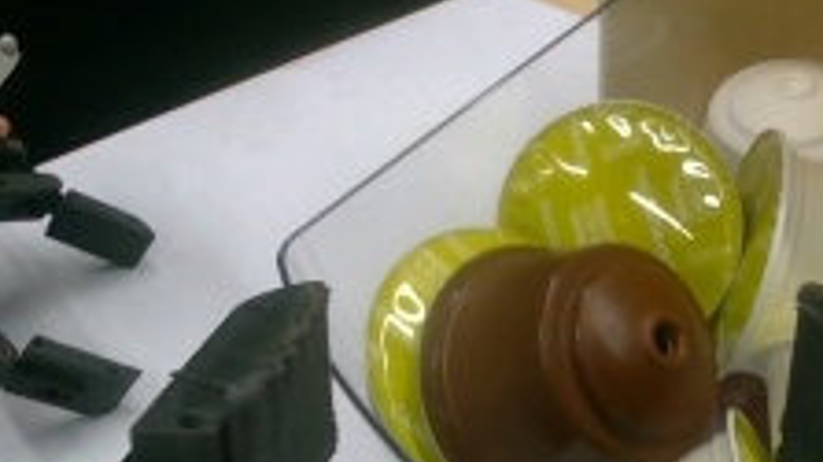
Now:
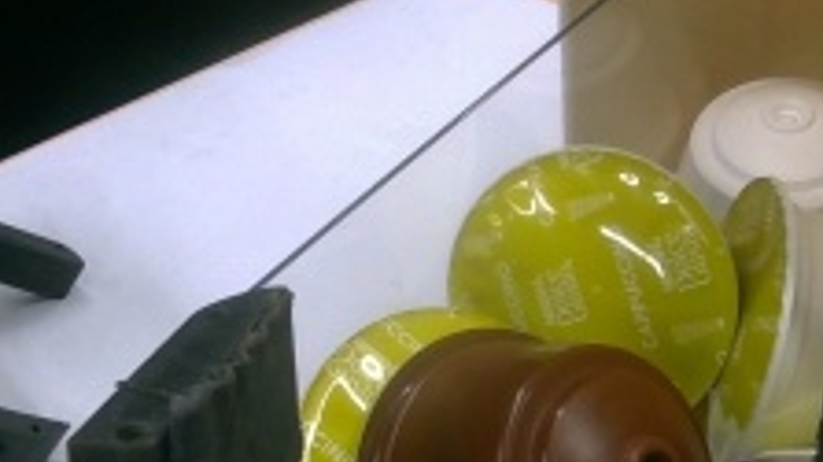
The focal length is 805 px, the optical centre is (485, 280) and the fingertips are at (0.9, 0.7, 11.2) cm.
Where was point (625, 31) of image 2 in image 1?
[655, 20]
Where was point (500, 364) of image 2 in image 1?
[536, 265]
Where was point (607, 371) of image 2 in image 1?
[623, 263]
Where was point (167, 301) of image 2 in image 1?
[226, 274]
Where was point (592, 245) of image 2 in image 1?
[621, 183]
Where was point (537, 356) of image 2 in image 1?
[572, 251]
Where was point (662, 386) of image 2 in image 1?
[674, 278]
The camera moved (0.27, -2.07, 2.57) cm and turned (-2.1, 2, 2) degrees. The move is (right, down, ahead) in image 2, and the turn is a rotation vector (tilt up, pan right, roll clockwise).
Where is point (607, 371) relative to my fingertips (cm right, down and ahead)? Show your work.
In image 1: (623, 263)
Lens distortion: small
Corrected for the turn = (623, 263) rotated by (2.1, -2, -2) degrees = (593, 229)
Disparity in y = 229 - 371 = -142 px
Pixels from centre = 229 - 280 = -51 px
Depth = (focal length * move down - pixels from centre * move ahead) / disparity = (805 * (-2.07) - (-51) * 2.57) / (-142) = (-1666.35 - (-131.07)) / (-142) = -1535.28 / (-142) = 10.8 cm
Right of the camera = (x - centre x) * depth / focal length = (607 - 485) * 10.8 / 805 = 1.6 cm
Down from the camera = (y - centre y) * depth / focal length = (371 - 280) * 10.8 / 805 = 1.2 cm
From the fingertips = (right, down, depth) - fingertips = (1.6, 1.2, 10.8) - (0.9, 0.7, 11.2) = (0.7, 0.5, -0.4) cm
Between the fingers? yes
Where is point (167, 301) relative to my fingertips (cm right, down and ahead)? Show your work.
In image 1: (226, 274)
Lens distortion: small
Corrected for the turn = (226, 274) rotated by (2.1, -2, -2) degrees = (194, 254)
Disparity in y = 254 - 301 = -47 px
Pixels from centre = 254 - 280 = -26 px
Depth = (focal length * move down - pixels from centre * move ahead) / disparity = (805 * (-2.07) - (-26) * 2.57) / (-47) = (-1666.35 - (-66.82)) / (-47) = -1599.53 / (-47) = 34.0 cm
Right of the camera = (x - centre x) * depth / focal length = (167 - 485) * 34.0 / 805 = -13.4 cm
Down from the camera = (y - centre y) * depth / focal length = (301 - 280) * 34.0 / 805 = 0.9 cm
From the fingertips = (right, down, depth) - fingertips = (-13.4, 0.9, 34.0) - (0.9, 0.7, 11.2) = (-14.3, 0.2, 22.8) cm
Between the fingers? no
